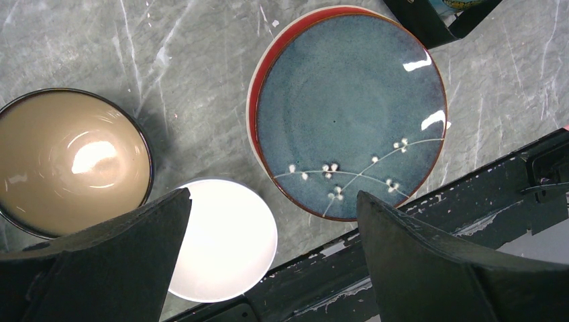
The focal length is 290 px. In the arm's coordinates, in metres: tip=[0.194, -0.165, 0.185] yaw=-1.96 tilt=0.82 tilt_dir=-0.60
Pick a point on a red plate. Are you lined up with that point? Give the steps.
Red plate: at (260, 68)
Going straight down, the gripper lands at: (244, 164)
Gap right in the picture ≈ 0.013 m
Gap up in the picture ≈ 0.096 m
Picture right, in the arm's axes = (cos(yaw), sin(yaw)) = (cos(-1.96), sin(-1.96)) = (-0.379, -0.925)
Picture up, in the arm's axes = (-sin(yaw), cos(yaw)) = (0.925, -0.379)
Move = gap right · picture right + gap up · picture up = 0.013 · (-0.379, -0.925) + 0.096 · (0.925, -0.379) = (0.084, -0.048) m
Target = tip + move = (0.194, -0.165) + (0.084, -0.048) = (0.278, -0.213) m
Distance to move = √(0.084² + (-0.048)²) = 0.097 m
Lined up (within 0.02 m)? 0.097 ≥ 0.02, so no
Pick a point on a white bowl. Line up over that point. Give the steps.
White bowl: at (229, 237)
Going straight down, the gripper lands at: (244, 164)
Gap right in the picture ≈ -0.018 m
Gap up in the picture ≈ -0.068 m
Picture right, in the arm's axes = (cos(yaw), sin(yaw)) = (cos(-1.96), sin(-1.96)) = (-0.379, -0.925)
Picture up, in the arm's axes = (-sin(yaw), cos(yaw)) = (0.925, -0.379)
Move = gap right · picture right + gap up · picture up = -0.018 · (-0.379, -0.925) + (-0.068) · (0.925, -0.379) = (-0.056, 0.042) m
Target = tip + move = (0.194, -0.165) + (-0.056, 0.042) = (0.138, -0.123) m
Distance to move = √((-0.056)² + 0.042²) = 0.070 m
Already lined up (within 0.02 m)? 0.070 ≥ 0.02, so no
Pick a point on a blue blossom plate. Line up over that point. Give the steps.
Blue blossom plate: at (349, 107)
Going straight down, the gripper lands at: (244, 164)
Gap right in the picture ≈ 0.112 m
Gap up in the picture ≈ 0.063 m
Picture right, in the arm's axes = (cos(yaw), sin(yaw)) = (cos(-1.96), sin(-1.96)) = (-0.379, -0.925)
Picture up, in the arm's axes = (-sin(yaw), cos(yaw)) = (0.925, -0.379)
Move = gap right · picture right + gap up · picture up = 0.112 · (-0.379, -0.925) + 0.063 · (0.925, -0.379) = (0.016, -0.127) m
Target = tip + move = (0.194, -0.165) + (0.016, -0.127) = (0.210, -0.292) m
Distance to move = √(0.016² + (-0.127)²) = 0.128 m
Already lined up (within 0.02 m)? 0.128 ≥ 0.02, so no
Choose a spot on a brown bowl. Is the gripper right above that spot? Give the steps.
Brown bowl: at (71, 158)
Going straight down, the gripper lands at: (244, 164)
Gap right in the picture ≈ -0.163 m
Gap up in the picture ≈ 0.009 m
Picture right, in the arm's axes = (cos(yaw), sin(yaw)) = (cos(-1.96), sin(-1.96)) = (-0.379, -0.925)
Picture up, in the arm's axes = (-sin(yaw), cos(yaw)) = (0.925, -0.379)
Move = gap right · picture right + gap up · picture up = -0.163 · (-0.379, -0.925) + 0.009 · (0.925, -0.379) = (0.070, 0.147) m
Target = tip + move = (0.194, -0.165) + (0.070, 0.147) = (0.264, -0.018) m
Distance to move = √(0.070² + 0.147²) = 0.163 m
Lined up (within 0.02 m)? 0.163 ≥ 0.02, so no
